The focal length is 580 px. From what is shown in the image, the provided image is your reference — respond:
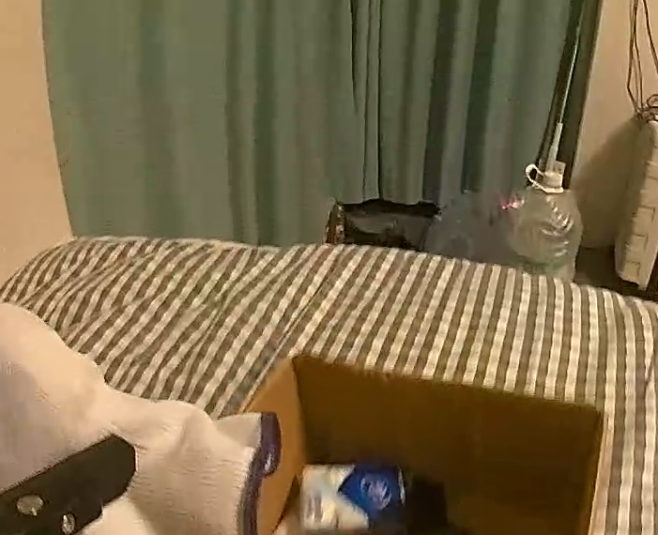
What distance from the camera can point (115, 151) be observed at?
1.103 meters

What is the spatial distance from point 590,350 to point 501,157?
189.0 centimetres

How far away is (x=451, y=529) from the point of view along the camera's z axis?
354mm

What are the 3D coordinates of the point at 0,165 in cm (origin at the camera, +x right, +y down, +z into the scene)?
(-50.7, -18.1, 77.7)

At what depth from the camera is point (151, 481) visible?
0.184 m

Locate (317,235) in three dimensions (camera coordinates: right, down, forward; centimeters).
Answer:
(-4.4, -12.1, 216.1)

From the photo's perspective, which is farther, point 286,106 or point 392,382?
point 286,106

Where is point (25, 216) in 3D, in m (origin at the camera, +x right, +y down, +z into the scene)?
(-0.492, -0.107, 0.844)

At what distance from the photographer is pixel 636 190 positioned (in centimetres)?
182.2

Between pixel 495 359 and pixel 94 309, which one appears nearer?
pixel 495 359

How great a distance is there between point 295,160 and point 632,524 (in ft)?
5.642

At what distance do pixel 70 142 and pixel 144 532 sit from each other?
93.4 centimetres

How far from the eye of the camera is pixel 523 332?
543 millimetres

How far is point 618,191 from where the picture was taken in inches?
83.10

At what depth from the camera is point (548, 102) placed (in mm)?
2116

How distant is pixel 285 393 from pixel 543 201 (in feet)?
4.940

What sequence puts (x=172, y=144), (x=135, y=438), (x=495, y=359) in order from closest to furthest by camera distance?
(x=135, y=438) → (x=495, y=359) → (x=172, y=144)

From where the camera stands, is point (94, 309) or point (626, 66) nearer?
point (94, 309)

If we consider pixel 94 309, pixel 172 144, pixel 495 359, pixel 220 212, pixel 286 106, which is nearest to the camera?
pixel 495 359

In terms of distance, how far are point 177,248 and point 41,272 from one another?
191 millimetres

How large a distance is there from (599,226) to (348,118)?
3.650 ft

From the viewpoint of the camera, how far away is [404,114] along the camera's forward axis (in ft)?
7.798

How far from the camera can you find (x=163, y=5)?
1.168 meters
